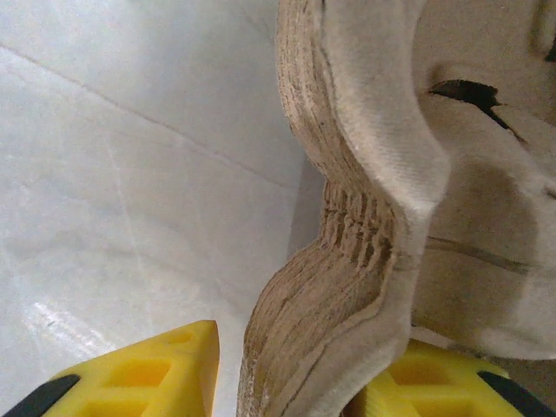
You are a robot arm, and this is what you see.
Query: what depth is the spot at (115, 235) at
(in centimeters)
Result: The estimated depth of the spot at (115, 235) from the camera is 11.5 centimeters.
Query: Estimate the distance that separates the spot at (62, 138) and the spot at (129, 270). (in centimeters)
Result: Straight-line distance, the spot at (62, 138) to the spot at (129, 270): 4.8 centimeters.
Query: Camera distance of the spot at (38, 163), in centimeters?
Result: The camera is separated from the spot at (38, 163) by 10.4 centimeters.
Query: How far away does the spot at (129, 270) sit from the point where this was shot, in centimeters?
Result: Looking through the camera, the spot at (129, 270) is about 11.9 centimeters away.
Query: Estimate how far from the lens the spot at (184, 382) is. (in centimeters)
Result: From where the picture was taken, the spot at (184, 382) is about 6.2 centimeters away.
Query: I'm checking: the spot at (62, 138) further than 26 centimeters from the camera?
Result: No
